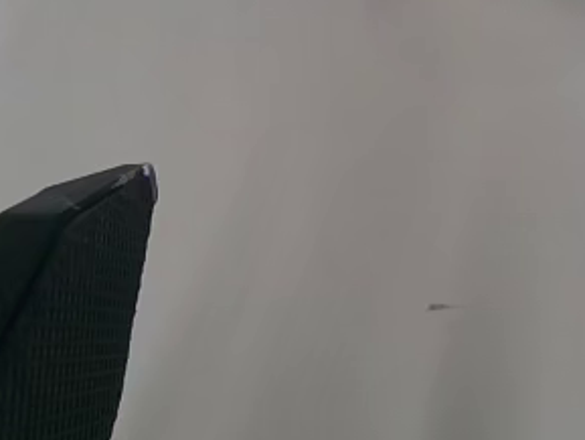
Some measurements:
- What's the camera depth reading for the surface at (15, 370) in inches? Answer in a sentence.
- That's 2.7 in.
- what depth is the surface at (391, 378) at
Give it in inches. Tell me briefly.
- 9.3 in from the camera.
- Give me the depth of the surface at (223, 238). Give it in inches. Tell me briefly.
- Roughly 10.7 in from the viewpoint.
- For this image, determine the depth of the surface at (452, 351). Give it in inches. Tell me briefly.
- Roughly 9.5 in from the viewpoint.
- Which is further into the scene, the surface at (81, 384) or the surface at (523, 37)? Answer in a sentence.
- The surface at (523, 37) sits farther back.
